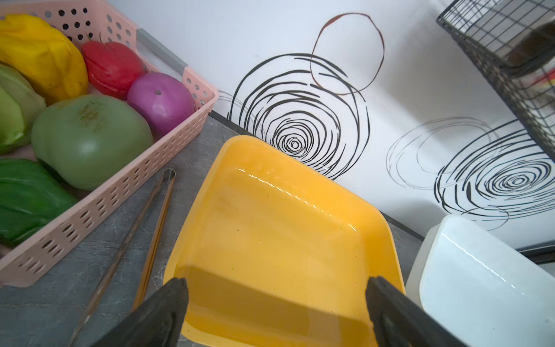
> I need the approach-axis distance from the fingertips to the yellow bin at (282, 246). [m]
0.176m along the approach axis.
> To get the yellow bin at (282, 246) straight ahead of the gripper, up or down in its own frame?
Move the gripper down.
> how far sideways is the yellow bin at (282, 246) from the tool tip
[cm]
It's 1.2cm to the right.
